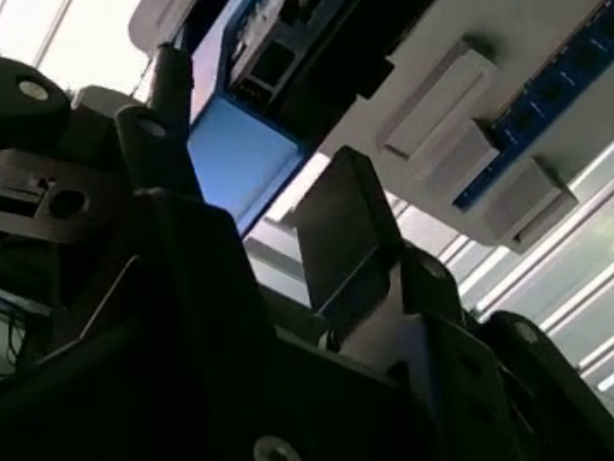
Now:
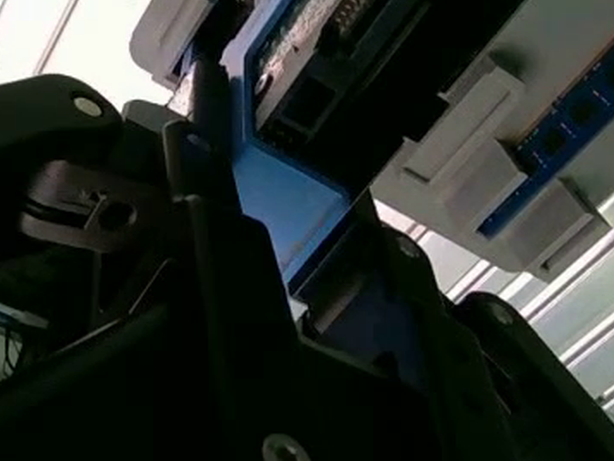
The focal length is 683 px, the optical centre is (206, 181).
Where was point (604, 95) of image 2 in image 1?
[570, 75]
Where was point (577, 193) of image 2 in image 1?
[549, 171]
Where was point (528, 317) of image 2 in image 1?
[506, 289]
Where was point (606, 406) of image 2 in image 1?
[584, 378]
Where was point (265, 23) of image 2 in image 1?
[242, 0]
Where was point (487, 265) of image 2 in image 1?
[466, 240]
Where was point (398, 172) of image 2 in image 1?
[380, 149]
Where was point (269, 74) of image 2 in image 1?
[243, 43]
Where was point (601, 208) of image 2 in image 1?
[571, 184]
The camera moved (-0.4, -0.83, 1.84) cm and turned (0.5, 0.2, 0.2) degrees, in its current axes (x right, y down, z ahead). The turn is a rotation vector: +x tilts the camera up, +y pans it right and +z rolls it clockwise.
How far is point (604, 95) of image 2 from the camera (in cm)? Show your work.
In image 1: (570, 75)
Lens distortion: small
Corrected for the turn = (570, 75) rotated by (-0.5, -0.2, -0.2) degrees = (566, 80)
Disparity in x = 566 - 604 = -38 px
Pixels from centre = 566 - 206 = 360 px
Depth = (focal length * move right - pixels from centre * move ahead) / disparity = (683 * (-0.4) - 360 * 1.84) / (-38) = (-273.2 - 662.4) / (-38) = -935.6 / (-38) = 24.6 cm
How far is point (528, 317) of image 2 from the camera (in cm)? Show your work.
In image 1: (506, 289)
Lens distortion: small
Corrected for the turn = (506, 289) rotated by (-0.5, -0.2, -0.2) degrees = (504, 294)
Disparity in x = 504 - 528 = -24 px
Pixels from centre = 504 - 206 = 298 px
Depth = (focal length * move right - pixels from centre * move ahead) / disparity = (683 * (-0.4) - 298 * 1.84) / (-24) = (-273.2 - 548.32) / (-24) = -821.52 / (-24) = 34.2 cm
